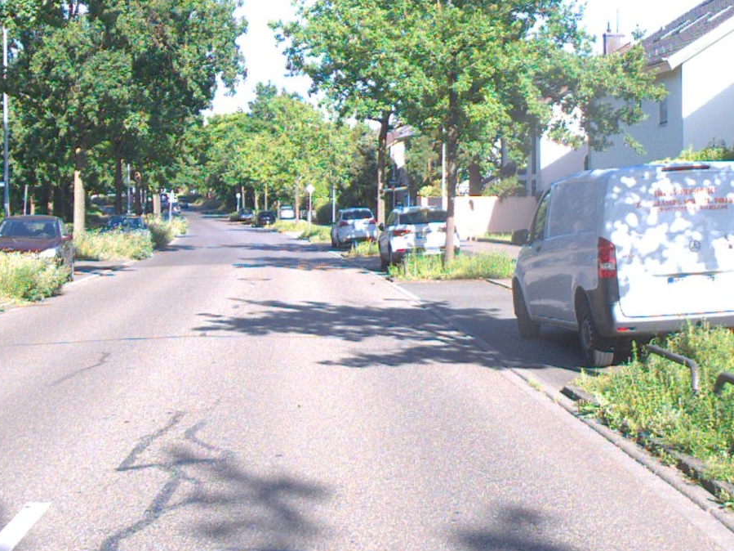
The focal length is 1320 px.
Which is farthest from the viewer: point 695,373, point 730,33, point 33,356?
point 730,33

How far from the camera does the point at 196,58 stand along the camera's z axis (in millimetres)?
42228

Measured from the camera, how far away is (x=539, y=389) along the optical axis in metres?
11.7

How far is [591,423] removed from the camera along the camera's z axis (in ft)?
32.2

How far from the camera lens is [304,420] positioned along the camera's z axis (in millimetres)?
9621

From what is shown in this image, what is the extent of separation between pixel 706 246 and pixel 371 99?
104ft

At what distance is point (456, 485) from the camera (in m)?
7.54

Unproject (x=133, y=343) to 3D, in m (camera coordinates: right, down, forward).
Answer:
(-2.75, 0.77, 15.55)

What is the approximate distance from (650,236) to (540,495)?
572 cm

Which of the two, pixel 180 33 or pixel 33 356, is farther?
pixel 180 33

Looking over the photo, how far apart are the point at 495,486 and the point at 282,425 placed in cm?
238

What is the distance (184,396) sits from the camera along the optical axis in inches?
433

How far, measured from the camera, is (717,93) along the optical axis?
46.0 m

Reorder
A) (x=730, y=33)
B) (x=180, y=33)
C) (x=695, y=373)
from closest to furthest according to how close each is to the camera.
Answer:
(x=695, y=373)
(x=180, y=33)
(x=730, y=33)

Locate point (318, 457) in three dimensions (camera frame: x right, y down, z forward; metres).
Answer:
(-0.30, 1.08, 8.35)

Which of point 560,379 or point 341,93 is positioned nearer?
point 560,379

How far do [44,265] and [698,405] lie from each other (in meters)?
17.7

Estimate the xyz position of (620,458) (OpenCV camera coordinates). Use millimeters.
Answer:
(1615, 1104, 8471)

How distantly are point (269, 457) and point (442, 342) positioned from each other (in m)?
7.78

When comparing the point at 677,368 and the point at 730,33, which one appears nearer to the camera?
the point at 677,368

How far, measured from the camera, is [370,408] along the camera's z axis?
411 inches

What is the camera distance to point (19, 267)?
2373cm

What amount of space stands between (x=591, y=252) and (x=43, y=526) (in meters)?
7.63
